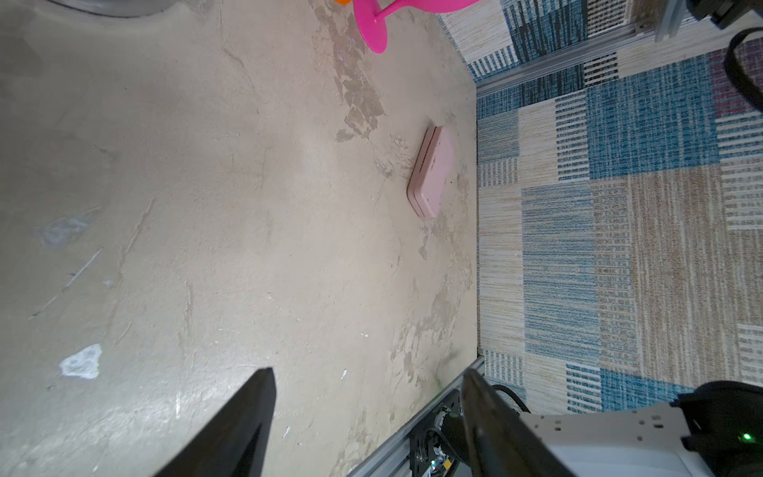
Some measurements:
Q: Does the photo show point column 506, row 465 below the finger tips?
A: yes
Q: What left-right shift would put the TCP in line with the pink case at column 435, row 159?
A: 11.3 cm right
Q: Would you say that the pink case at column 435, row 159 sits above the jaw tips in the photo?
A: yes
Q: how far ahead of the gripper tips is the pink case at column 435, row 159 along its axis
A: 39.1 cm
